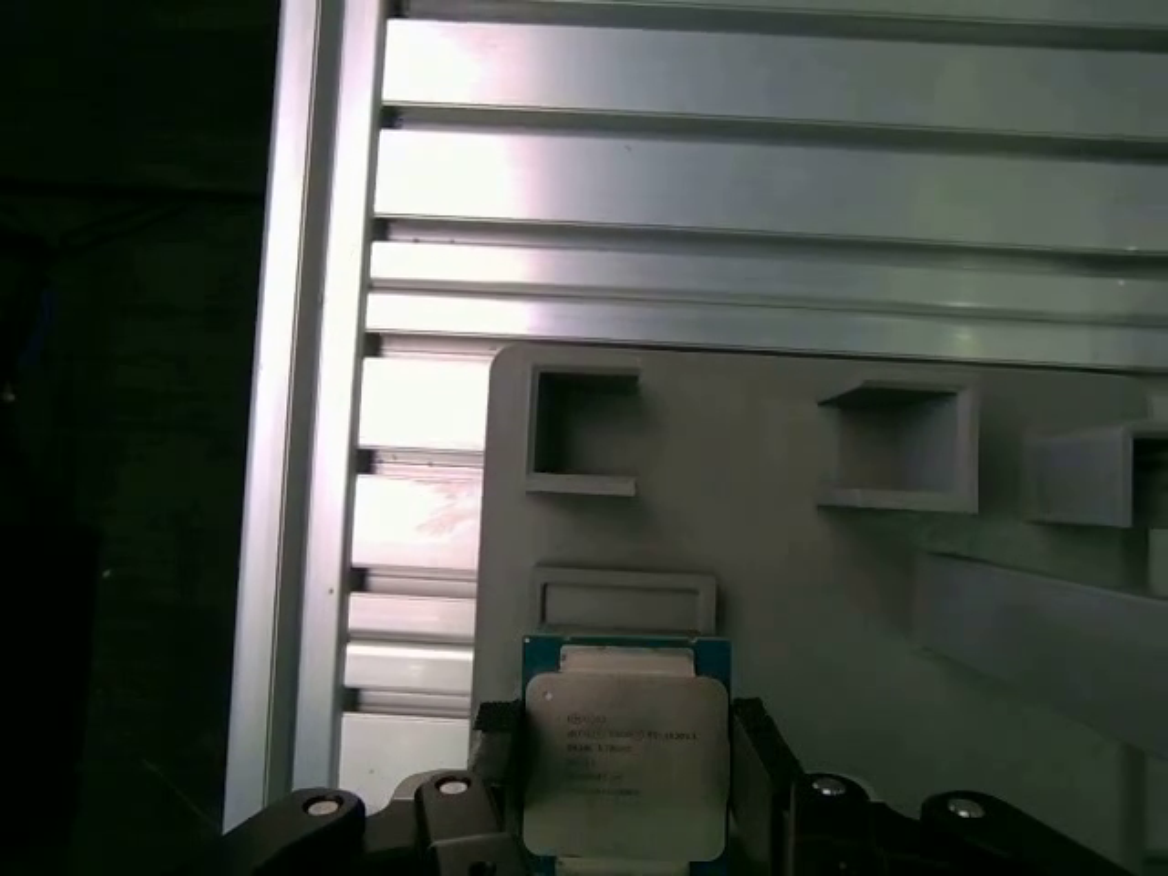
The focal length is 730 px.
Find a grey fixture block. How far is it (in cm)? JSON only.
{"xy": [1097, 475], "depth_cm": 20.4}
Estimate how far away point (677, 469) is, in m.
0.24
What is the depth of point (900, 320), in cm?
24.4
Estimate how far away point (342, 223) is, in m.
0.25
